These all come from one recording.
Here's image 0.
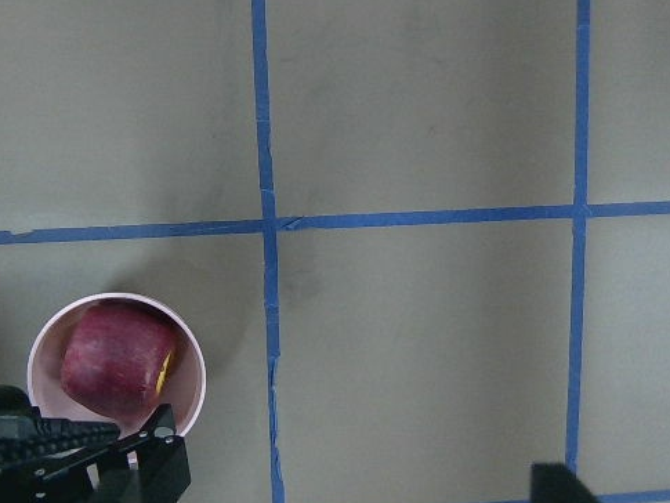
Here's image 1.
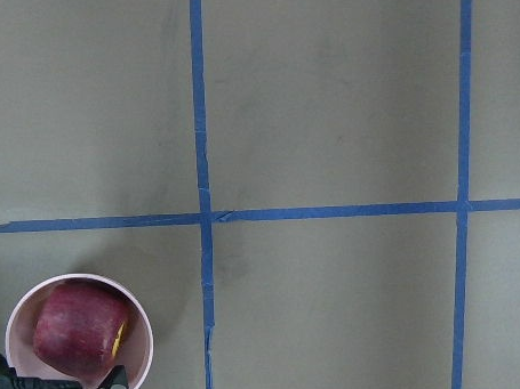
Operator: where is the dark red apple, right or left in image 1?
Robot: Left.
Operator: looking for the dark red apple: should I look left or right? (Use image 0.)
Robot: Left.
